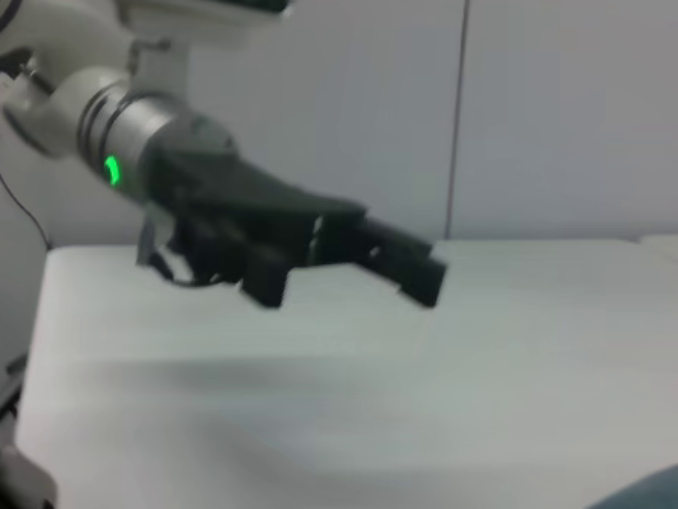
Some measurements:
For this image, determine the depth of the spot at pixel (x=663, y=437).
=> 521 mm
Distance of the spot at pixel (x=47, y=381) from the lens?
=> 570 mm
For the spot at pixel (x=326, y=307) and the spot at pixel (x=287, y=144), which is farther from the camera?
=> the spot at pixel (x=287, y=144)
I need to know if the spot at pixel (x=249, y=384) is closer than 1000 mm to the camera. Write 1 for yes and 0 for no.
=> 1
